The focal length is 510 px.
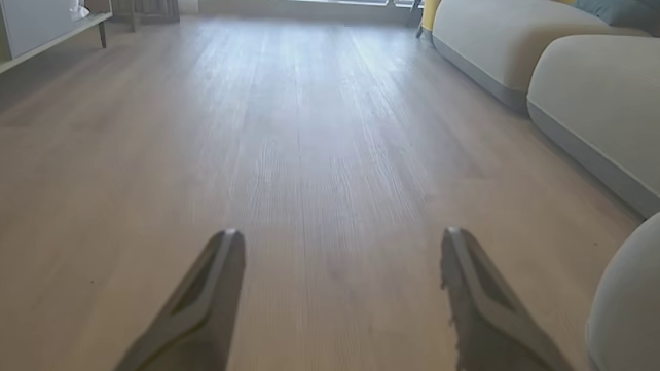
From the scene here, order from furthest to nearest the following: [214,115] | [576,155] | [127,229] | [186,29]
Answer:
[186,29], [214,115], [576,155], [127,229]

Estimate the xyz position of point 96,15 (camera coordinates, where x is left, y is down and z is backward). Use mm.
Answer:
(1014, -737, -2232)

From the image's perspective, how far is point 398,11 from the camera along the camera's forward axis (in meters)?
3.435

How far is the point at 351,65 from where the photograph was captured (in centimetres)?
234.5

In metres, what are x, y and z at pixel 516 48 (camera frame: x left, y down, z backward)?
(-0.666, -0.490, -1.773)

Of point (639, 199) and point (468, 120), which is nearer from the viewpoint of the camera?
point (639, 199)

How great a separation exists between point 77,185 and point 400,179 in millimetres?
787

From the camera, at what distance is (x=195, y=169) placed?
4.354ft

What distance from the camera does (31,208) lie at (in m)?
1.127

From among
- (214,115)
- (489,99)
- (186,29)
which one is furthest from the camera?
(186,29)

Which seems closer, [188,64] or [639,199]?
[639,199]

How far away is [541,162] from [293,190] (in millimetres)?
760

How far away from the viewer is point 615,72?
1.265 meters

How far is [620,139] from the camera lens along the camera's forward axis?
4.039 ft

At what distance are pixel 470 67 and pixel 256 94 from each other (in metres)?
0.940

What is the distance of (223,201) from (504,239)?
0.641 meters

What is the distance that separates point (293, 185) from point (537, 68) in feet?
3.130

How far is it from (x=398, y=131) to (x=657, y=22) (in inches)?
39.82

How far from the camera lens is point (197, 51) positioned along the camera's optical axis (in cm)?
244.0

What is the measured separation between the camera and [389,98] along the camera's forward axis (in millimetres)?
1949

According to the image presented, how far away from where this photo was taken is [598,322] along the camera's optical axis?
25.48 inches

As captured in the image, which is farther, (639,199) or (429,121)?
(429,121)

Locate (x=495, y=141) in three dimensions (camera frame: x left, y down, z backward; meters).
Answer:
(-0.532, -0.143, -1.610)
